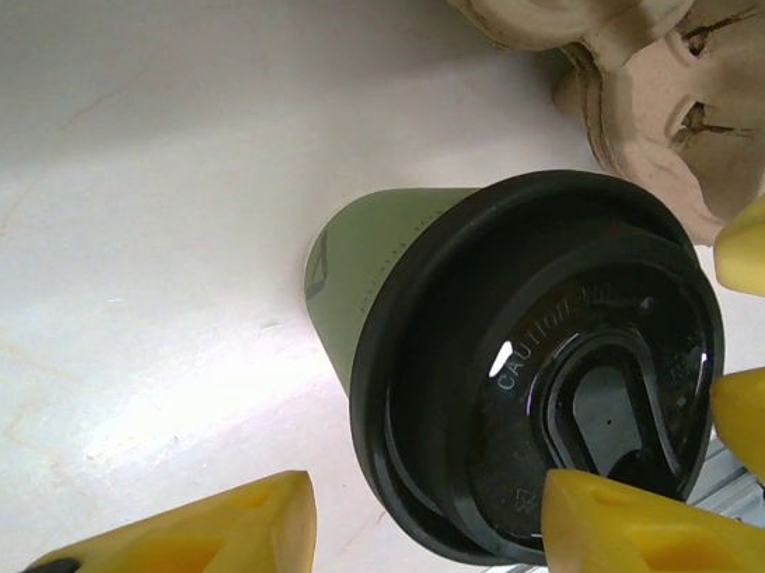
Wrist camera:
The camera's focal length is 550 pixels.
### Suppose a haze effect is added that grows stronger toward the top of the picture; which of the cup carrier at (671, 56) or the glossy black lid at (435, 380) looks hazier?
the cup carrier

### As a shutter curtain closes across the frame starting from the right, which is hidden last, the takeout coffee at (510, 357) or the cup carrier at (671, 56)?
the takeout coffee

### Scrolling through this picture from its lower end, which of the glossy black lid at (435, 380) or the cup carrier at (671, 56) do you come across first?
the glossy black lid

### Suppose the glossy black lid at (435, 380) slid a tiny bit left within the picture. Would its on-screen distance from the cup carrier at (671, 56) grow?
yes

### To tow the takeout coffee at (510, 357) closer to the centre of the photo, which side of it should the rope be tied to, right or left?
left

